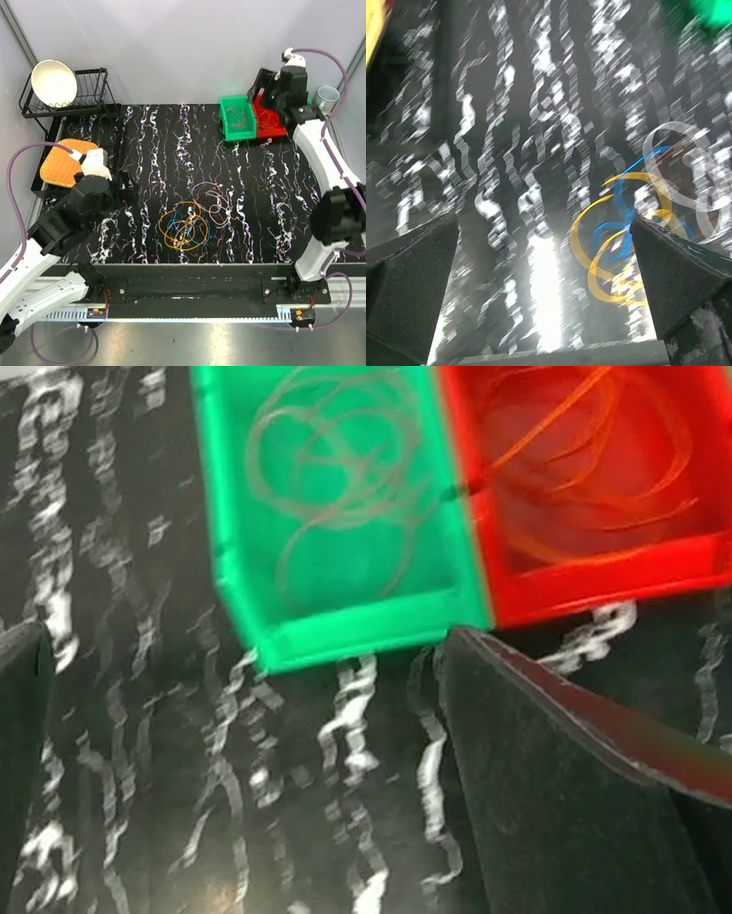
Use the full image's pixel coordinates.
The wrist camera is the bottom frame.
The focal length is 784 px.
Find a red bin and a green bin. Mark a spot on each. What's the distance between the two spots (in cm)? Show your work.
Red bin: pixel (547, 584), depth ≈ 36.6 cm
Green bin: pixel (358, 621), depth ≈ 39.1 cm
Difference across the image ≈ 8.8 cm
Depth difference = 39.1 − 36.6 = 2.5 cm
Straight-line distance = √(difference across the image² + depth difference²) = √(8.8² + 2.5²) = 9.1 cm
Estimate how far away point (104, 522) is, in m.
0.507
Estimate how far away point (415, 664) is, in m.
0.420
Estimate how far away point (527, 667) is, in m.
0.118
